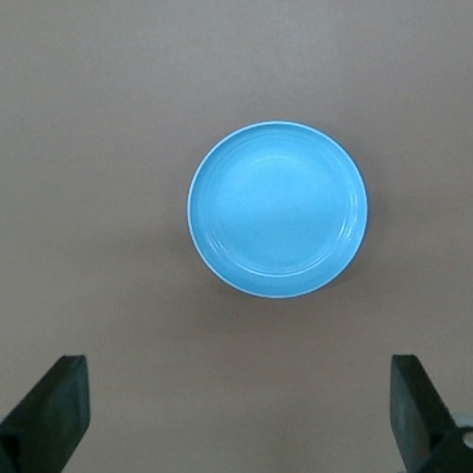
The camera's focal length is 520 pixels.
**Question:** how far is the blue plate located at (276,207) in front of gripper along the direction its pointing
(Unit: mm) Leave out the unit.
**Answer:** 421

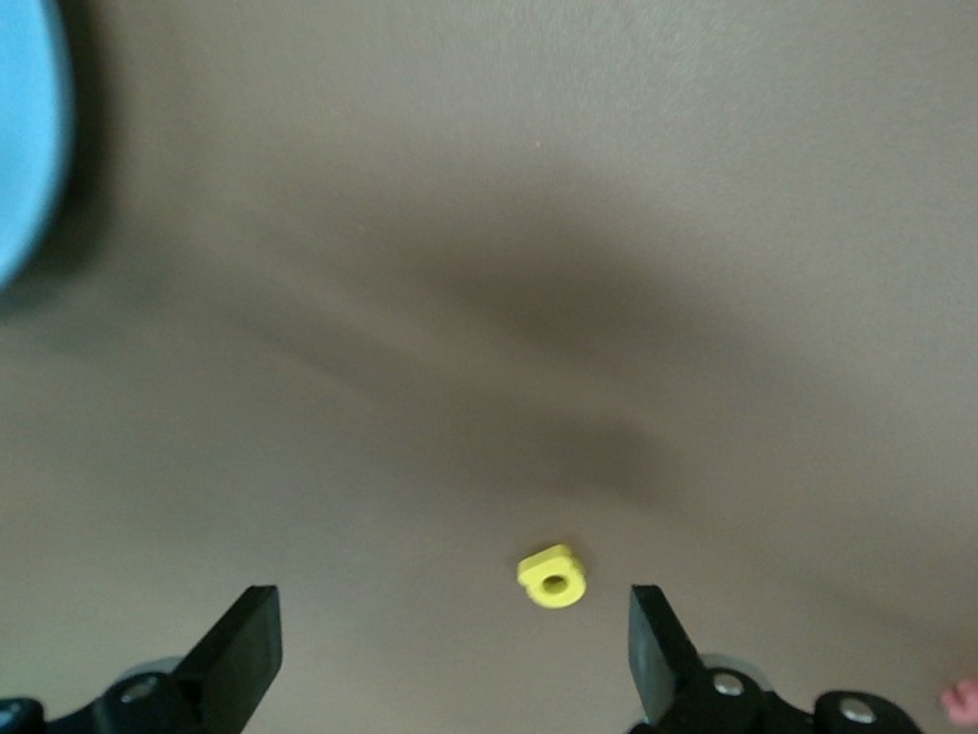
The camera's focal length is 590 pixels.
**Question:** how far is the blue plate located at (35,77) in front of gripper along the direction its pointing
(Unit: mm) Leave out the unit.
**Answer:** 27

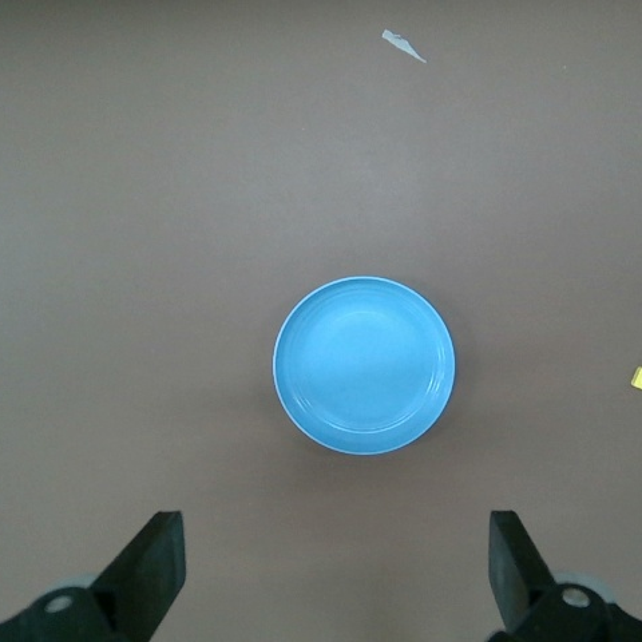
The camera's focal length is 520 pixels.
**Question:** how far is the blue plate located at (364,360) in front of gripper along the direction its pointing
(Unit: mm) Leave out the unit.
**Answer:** 419

